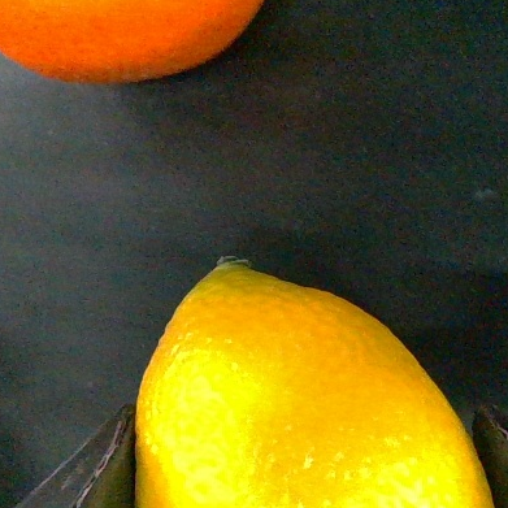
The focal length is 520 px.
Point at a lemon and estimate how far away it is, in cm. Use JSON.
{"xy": [316, 457], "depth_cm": 7.2}
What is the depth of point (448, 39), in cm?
13.3
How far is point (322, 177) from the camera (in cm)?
13.5
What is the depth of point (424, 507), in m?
0.071
